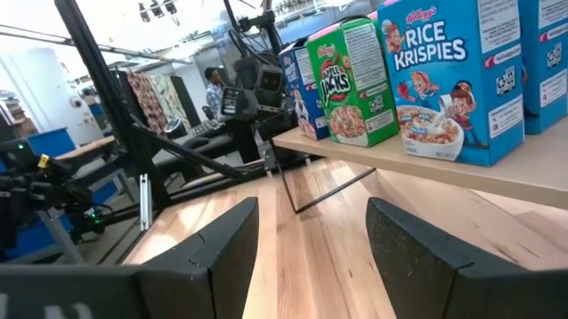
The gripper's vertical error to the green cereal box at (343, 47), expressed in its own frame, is 60 mm up.
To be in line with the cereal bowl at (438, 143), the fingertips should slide 110 mm to the right.
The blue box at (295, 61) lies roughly 303 mm from the fingertips.
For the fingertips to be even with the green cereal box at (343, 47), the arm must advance 209 mm.
